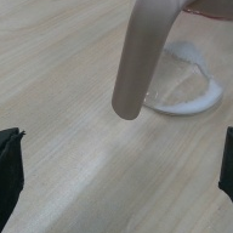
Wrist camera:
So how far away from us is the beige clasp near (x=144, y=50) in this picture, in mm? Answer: The depth is 114 mm.
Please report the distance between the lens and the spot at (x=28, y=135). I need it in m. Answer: Roughly 0.157 m from the viewpoint.
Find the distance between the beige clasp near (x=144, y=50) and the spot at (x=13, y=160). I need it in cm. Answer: Straight line: 7.0 cm.
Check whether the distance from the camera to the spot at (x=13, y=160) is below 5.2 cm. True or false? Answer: false
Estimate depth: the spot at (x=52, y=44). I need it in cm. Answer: 21.3 cm, roughly.
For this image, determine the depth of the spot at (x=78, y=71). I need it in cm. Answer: That's 19.8 cm.
